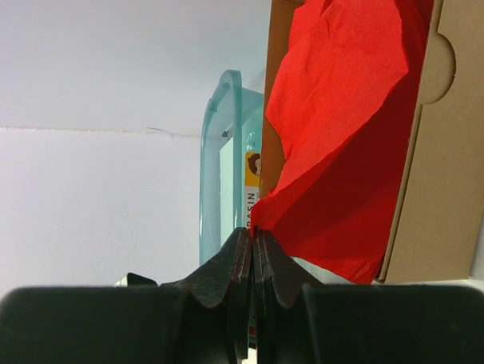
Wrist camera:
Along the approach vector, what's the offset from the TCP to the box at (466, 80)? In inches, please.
1.9 inches
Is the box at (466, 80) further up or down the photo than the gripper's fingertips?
up
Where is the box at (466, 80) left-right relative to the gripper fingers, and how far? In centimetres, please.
10.1 centimetres to the right
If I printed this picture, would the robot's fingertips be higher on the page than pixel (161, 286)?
yes
